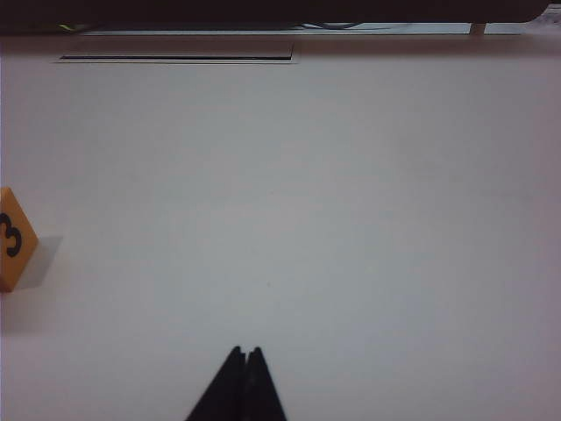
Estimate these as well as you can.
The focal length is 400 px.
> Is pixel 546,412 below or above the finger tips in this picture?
below
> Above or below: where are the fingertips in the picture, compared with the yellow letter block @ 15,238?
below
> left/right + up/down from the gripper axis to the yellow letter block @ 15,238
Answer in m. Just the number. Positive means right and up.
(-0.173, -0.073)
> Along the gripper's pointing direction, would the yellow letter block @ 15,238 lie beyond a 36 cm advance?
no
